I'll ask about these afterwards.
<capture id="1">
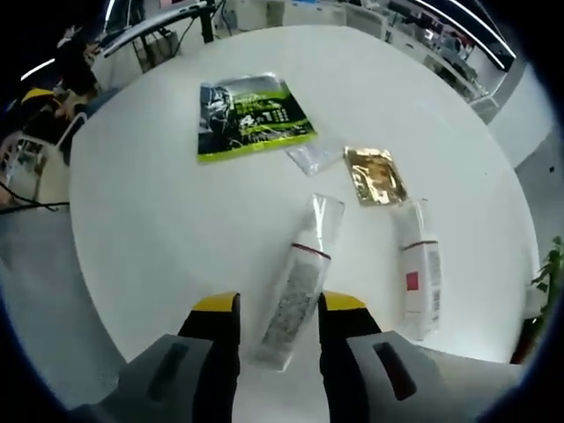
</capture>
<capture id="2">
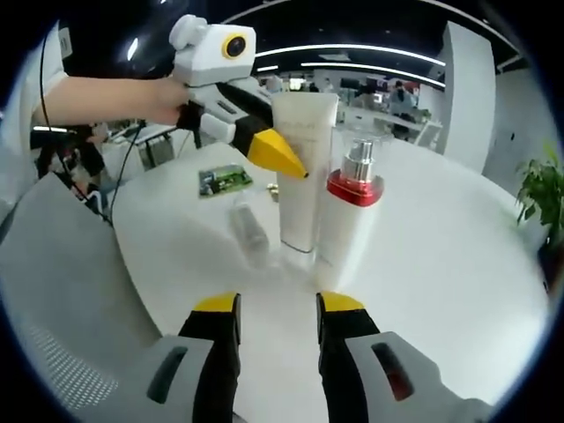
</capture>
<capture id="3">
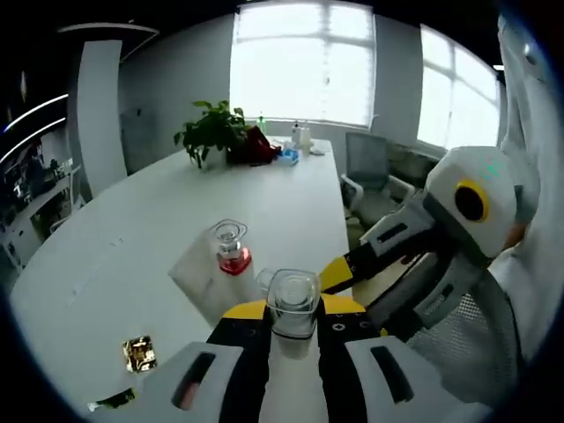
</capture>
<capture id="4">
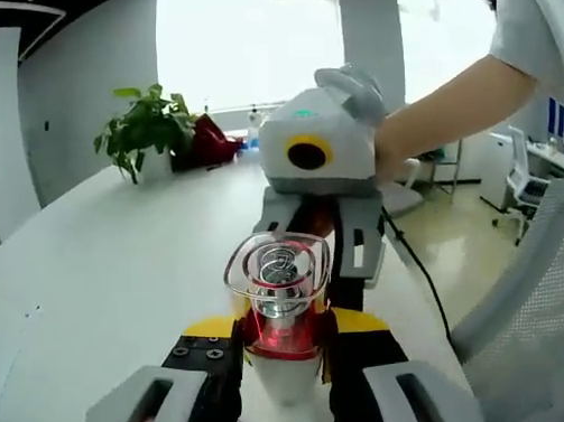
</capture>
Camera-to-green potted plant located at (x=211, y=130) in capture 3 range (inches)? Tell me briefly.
29.0 in or so.
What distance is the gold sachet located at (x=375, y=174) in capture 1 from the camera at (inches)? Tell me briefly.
It's about 6.6 in away.
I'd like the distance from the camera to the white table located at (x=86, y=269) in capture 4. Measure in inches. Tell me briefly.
Its depth is about 12.5 in.
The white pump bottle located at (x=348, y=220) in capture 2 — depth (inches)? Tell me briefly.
Somewhere near 4.9 in.
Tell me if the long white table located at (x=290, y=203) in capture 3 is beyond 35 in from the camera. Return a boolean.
false
